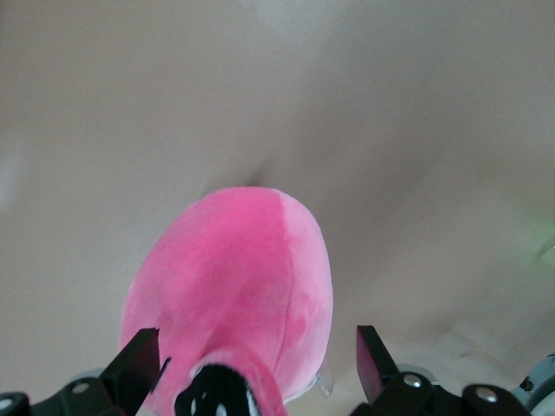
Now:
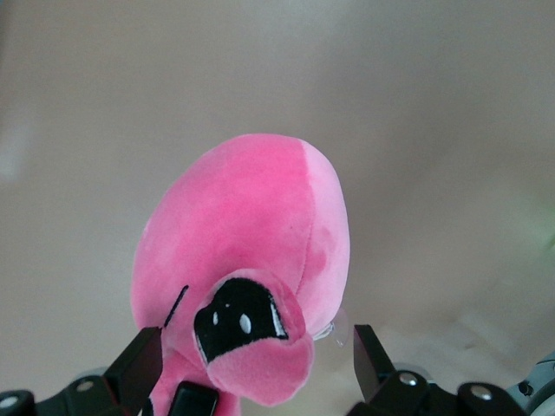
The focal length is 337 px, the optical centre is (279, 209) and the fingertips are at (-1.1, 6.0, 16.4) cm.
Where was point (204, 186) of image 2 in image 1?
[184, 254]
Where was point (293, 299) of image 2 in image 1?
[270, 379]
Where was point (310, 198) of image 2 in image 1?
[287, 264]
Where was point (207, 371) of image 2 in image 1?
out of view
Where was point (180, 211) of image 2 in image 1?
[162, 278]
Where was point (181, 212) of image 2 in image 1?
[163, 280]
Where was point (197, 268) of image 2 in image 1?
[179, 340]
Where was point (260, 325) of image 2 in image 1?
[236, 415]
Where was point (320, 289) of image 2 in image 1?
[301, 352]
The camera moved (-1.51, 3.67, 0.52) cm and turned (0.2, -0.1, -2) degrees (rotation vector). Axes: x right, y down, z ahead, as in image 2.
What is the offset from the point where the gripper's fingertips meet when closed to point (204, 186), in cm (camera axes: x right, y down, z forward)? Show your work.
In image 1: (184, 254)
Lens distortion: small
Corrected for the turn = (184, 254) rotated by (-0.2, 0.1, 2) degrees = (183, 252)
Disparity in y = 252 - 186 = 66 px
Pixels from centre = 252 - 209 = 43 px
Depth = (focal length * move down - pixels from centre * move ahead) / disparity = (337 * 3.67 - 43 * 0.52) / 66 = (1236.79 - 22.36) / 66 = 1214.43 / 66 = 18.4 cm
Right of the camera = (x - centre x) * depth / focal length = (204 - 279) * 18.4 / 337 = -4.1 cm
Down from the camera = (y - centre y) * depth / focal length = (186 - 209) * 18.4 / 337 = -1.3 cm
Offset = (right, down, depth) - fingertips = (-4.1, -1.3, 18.4) - (-1.1, 6.0, 16.4) = (-3.0, -7.3, 2.0) cm
Would the fingertips close on that exact spot? no
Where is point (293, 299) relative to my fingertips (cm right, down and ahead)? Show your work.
In image 1: (270, 379)
Lens distortion: small
Corrected for the turn = (270, 379) rotated by (-0.2, 0.1, 2) degrees = (265, 380)
Disparity in y = 380 - 299 = 81 px
Pixels from centre = 380 - 209 = 171 px
Depth = (focal length * move down - pixels from centre * move ahead) / disparity = (337 * 3.67 - 171 * 0.52) / 81 = (1236.79 - 88.92) / 81 = 1147.87 / 81 = 14.2 cm
Right of the camera = (x - centre x) * depth / focal length = (293 - 279) * 14.2 / 337 = 0.6 cm
Down from the camera = (y - centre y) * depth / focal length = (299 - 209) * 14.2 / 337 = 3.8 cm
Offset = (right, down, depth) - fingertips = (0.6, 3.8, 14.2) - (-1.1, 6.0, 16.4) = (1.7, -2.2, -2.2) cm
Would the fingertips close on that exact spot? no
